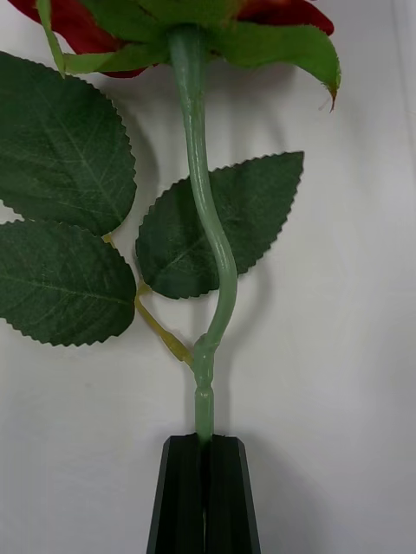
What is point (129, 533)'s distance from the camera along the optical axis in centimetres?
11.0

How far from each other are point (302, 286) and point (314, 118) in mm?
54

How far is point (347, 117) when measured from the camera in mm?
106

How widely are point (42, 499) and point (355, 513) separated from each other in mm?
102

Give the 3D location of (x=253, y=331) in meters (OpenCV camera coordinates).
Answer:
(0.015, 0.017, 0.108)

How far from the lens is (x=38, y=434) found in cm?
11.6

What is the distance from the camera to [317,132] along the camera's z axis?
0.107 m

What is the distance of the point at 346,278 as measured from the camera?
0.105m

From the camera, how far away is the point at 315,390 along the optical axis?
102mm

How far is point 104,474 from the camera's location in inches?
4.44

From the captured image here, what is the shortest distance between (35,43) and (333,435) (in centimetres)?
16.5

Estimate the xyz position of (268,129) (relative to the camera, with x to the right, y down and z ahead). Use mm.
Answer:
(20, -48, 109)

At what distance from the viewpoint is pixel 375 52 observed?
103 millimetres

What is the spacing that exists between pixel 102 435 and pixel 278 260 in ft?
0.270

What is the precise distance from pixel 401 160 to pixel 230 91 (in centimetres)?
5.8

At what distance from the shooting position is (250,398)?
105mm

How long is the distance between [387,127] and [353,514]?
11.8 cm

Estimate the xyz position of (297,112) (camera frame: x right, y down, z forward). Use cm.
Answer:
(2.9, -5.3, 10.8)
